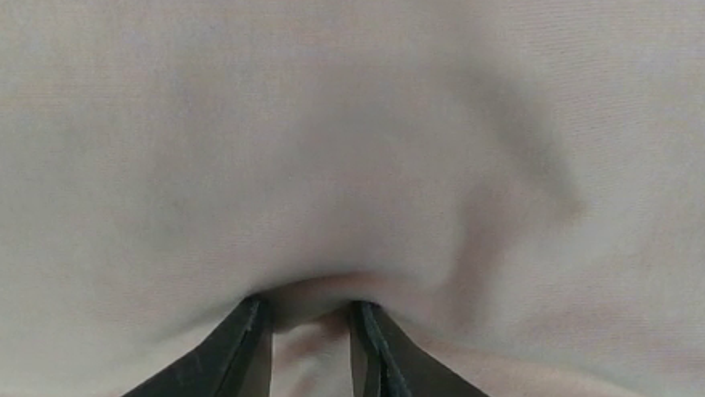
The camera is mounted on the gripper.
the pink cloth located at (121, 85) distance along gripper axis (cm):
1.9
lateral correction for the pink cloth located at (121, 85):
left
